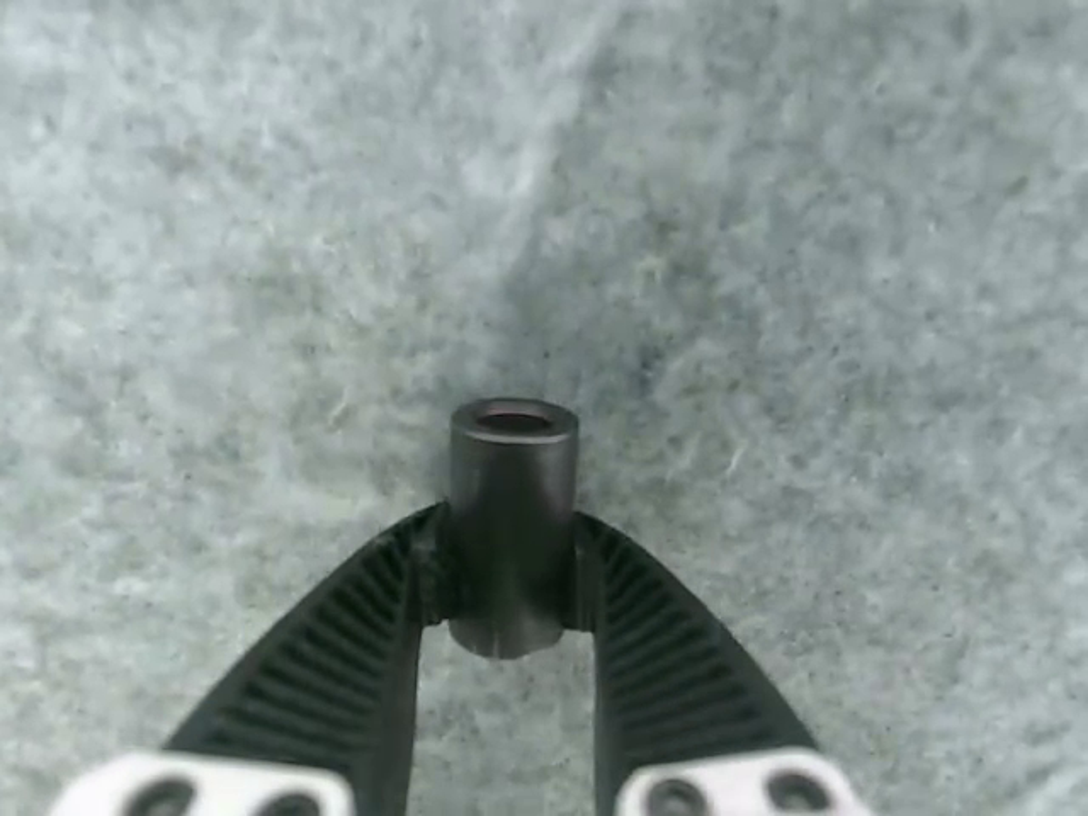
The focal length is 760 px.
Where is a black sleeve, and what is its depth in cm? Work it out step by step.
Position in the image: (514, 461)
Endpoints: (510, 398), (510, 658)
Size in the image = 658 - 398 = 260 px
Actual size ~ 3.9 cm
Distance = focal length * actual size / size in the image = 760 * 3.9 / 260 = 11.4 cm
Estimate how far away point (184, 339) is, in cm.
12.0
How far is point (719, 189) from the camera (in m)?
0.116
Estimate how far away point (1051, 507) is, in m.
0.130
